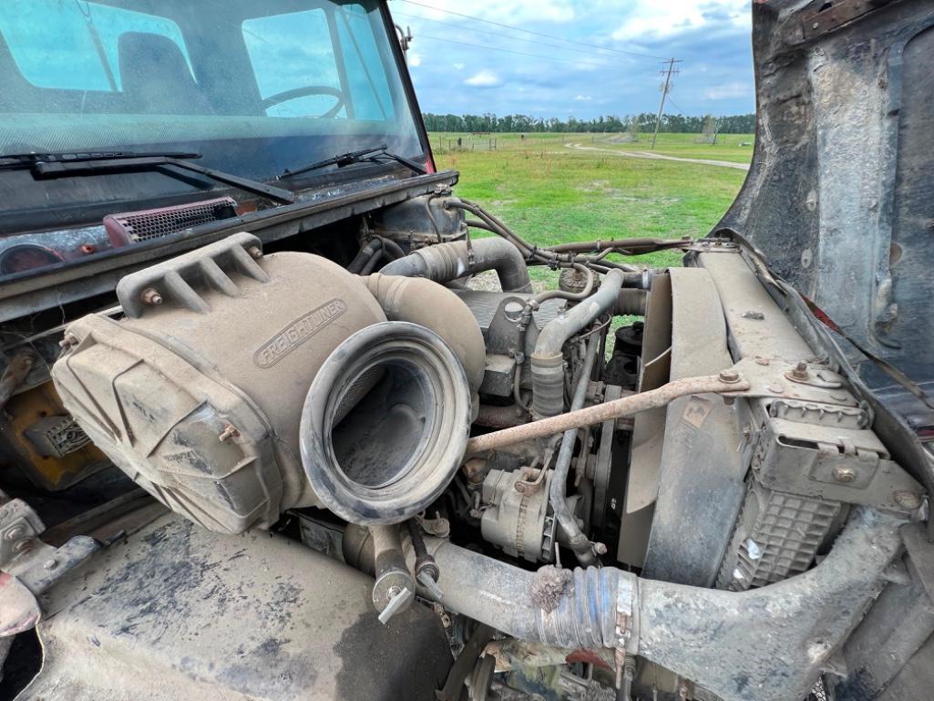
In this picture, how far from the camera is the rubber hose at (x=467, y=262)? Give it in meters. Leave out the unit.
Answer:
1.526
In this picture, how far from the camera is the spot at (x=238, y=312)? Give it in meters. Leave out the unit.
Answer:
0.870
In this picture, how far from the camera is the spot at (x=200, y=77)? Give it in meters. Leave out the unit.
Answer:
1.256
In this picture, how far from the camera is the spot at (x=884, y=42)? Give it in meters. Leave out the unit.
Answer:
1.098
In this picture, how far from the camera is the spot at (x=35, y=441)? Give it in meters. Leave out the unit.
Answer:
0.959
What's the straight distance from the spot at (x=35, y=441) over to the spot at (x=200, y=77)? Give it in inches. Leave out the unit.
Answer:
31.9
